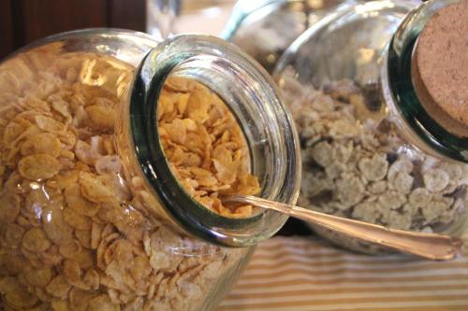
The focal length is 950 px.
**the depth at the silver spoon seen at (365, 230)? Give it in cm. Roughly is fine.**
54 centimetres

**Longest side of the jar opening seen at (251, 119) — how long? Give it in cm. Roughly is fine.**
13 centimetres

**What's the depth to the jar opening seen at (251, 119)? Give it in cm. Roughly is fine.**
62 centimetres

